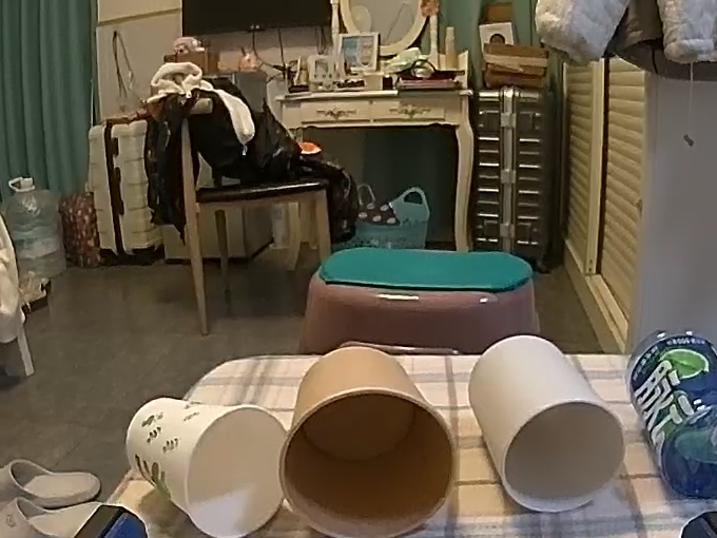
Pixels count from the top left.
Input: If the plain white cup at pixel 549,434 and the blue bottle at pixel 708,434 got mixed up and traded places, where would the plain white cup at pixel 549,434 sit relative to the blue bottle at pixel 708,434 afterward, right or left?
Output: right
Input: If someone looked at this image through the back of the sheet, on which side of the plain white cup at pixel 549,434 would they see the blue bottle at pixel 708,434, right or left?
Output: left
